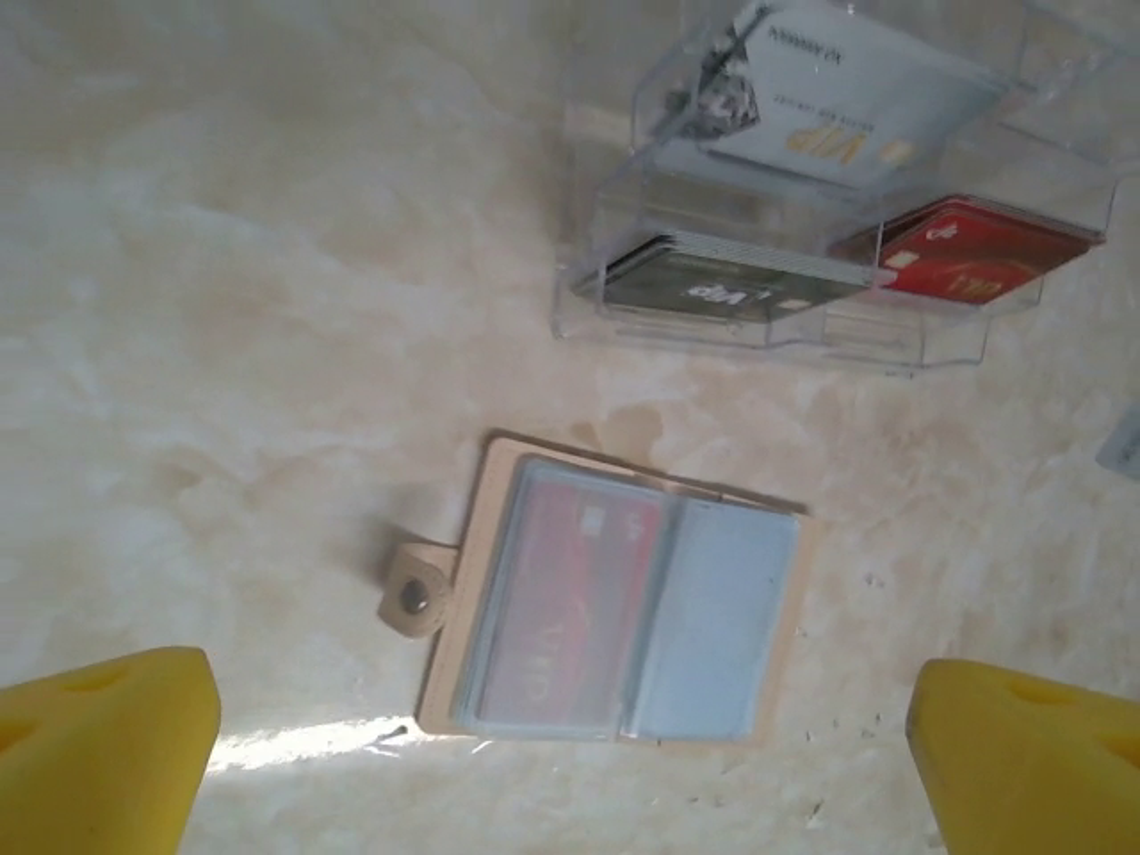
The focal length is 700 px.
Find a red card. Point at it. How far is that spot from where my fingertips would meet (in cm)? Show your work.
Where the fingertips would meet: at (564, 689), depth ≈ 9.4 cm
Red card: at (570, 606), depth ≈ 25.2 cm
Ahead = object depth − fingertip depth = 25.2 − 9.4 = 15.8 cm
Right of the fingertips ≈ 0.4 cm
Down from the fingertips ≈ 2.8 cm
Total distance = √(ahead² + right² + down²) = √(15.8² + 0.4² + 2.8²) = 16.1 cm
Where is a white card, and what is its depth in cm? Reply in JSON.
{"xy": [838, 107], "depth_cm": 19.5}
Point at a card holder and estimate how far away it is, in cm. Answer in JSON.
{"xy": [615, 615], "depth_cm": 26.0}
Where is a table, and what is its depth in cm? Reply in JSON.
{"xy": [214, 321], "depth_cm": 20.1}
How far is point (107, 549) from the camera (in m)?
0.194
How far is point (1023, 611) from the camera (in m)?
0.391
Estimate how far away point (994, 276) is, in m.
0.276
